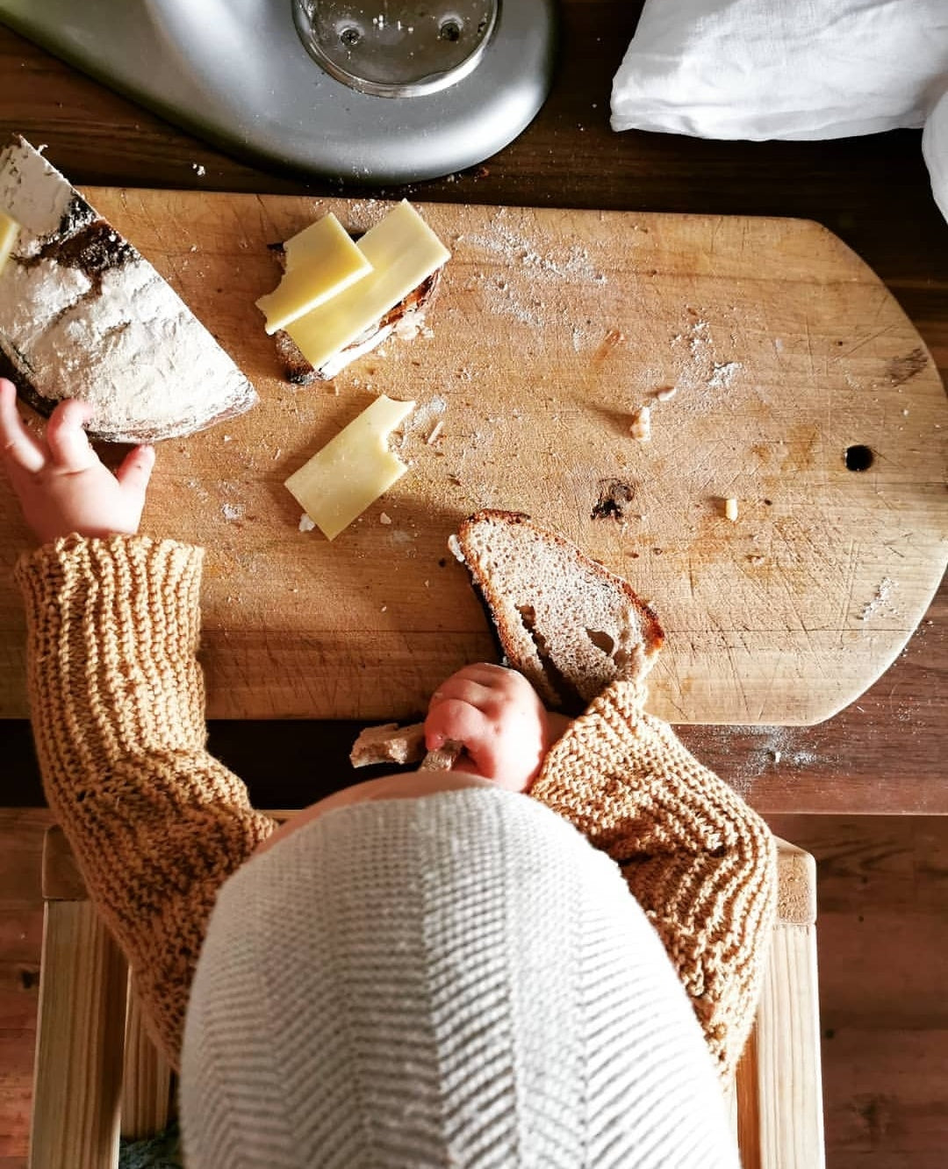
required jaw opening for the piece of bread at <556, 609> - 65 mm.
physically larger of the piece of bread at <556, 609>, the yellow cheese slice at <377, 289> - The piece of bread.
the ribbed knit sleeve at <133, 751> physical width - 73 mm.
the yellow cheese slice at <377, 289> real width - 33 mm.
